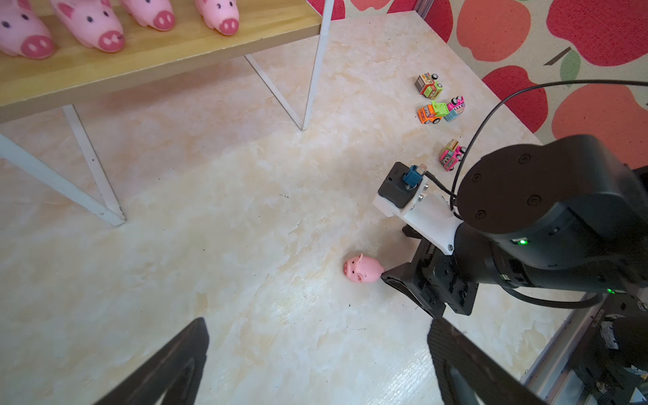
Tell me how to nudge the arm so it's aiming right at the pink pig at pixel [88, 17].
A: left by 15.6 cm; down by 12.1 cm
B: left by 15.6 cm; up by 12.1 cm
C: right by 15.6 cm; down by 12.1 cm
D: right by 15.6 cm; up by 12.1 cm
B
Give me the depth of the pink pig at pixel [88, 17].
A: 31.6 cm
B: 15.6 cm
B
